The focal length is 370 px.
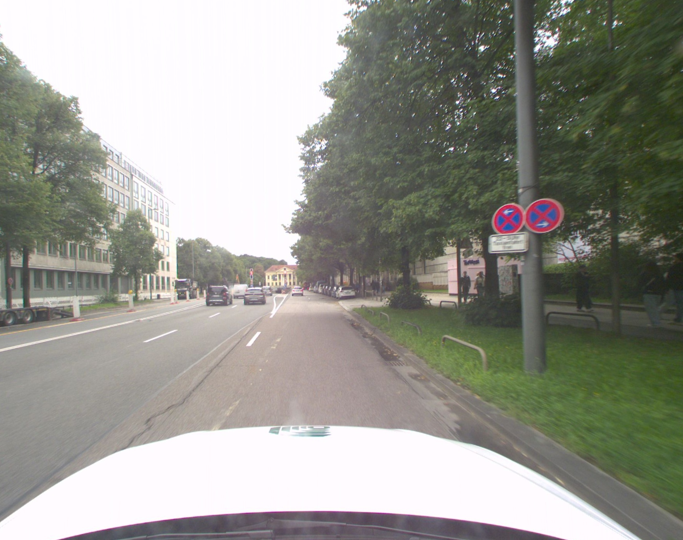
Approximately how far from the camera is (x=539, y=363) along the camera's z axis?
5124 millimetres

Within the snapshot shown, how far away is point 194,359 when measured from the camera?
7.47m

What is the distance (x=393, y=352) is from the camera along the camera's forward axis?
8.87 metres

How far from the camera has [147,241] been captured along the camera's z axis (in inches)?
1667

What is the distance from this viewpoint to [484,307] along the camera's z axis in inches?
426

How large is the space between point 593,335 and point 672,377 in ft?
13.8

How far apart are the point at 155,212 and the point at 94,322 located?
185 feet

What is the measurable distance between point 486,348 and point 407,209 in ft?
11.5

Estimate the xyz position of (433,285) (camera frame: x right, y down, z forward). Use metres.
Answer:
(11.77, 2.19, 51.61)

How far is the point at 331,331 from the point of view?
12.6 m

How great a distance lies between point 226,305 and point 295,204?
576 inches

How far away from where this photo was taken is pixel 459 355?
6.29 m

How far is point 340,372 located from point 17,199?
67.6ft

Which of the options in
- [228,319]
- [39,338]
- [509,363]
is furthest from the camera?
[228,319]

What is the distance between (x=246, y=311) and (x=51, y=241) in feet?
60.7

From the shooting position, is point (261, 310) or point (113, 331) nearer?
point (113, 331)

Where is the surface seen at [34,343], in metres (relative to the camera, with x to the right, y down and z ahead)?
(-8.61, 2.02, 9.35)

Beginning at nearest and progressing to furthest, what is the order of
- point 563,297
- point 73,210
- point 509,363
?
point 509,363
point 563,297
point 73,210

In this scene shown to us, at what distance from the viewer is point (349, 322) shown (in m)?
15.7

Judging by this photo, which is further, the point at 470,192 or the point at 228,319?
the point at 228,319

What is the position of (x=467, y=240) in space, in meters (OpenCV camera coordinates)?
(2.62, -0.60, 8.48)

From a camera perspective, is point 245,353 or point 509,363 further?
point 245,353

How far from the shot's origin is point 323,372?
6523mm
